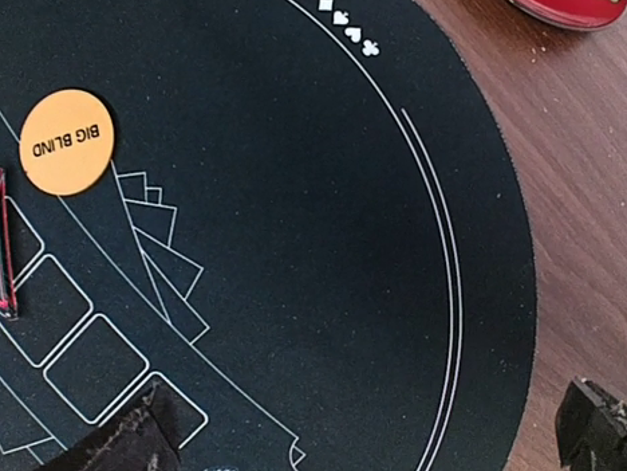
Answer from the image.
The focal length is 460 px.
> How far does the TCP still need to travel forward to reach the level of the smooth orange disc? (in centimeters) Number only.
10.6
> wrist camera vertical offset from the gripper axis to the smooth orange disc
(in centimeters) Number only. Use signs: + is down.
-3.4
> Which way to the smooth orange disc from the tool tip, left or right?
left
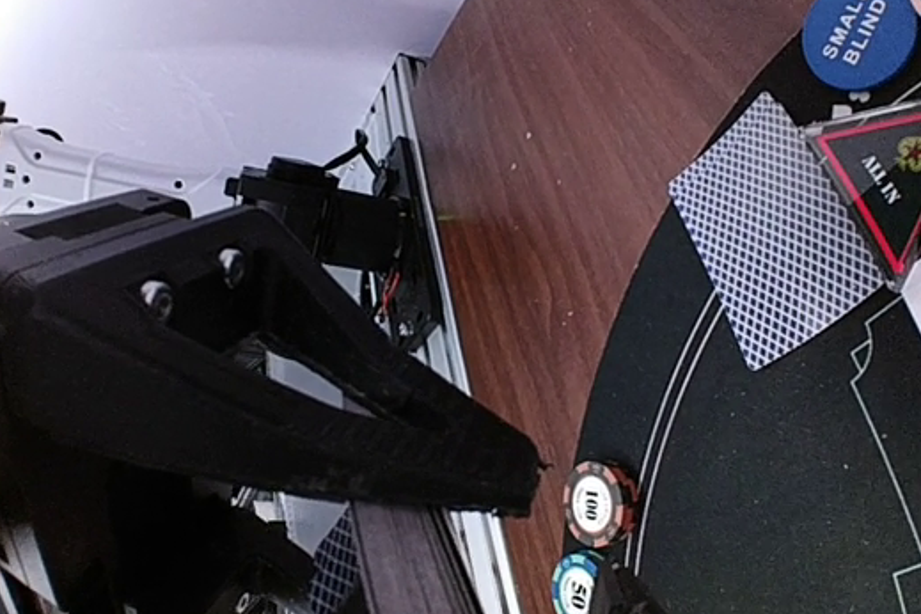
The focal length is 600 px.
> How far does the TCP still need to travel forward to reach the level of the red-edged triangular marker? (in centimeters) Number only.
10.3
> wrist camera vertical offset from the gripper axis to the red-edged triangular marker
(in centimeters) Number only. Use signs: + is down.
-5.6
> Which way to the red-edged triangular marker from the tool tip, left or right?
right
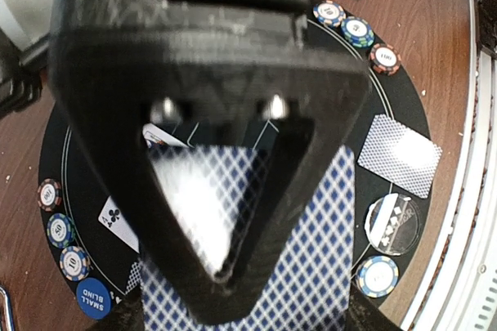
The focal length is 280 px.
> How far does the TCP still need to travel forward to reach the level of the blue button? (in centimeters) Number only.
7.9
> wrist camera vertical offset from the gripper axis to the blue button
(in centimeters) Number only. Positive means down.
17.0
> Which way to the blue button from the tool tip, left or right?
left
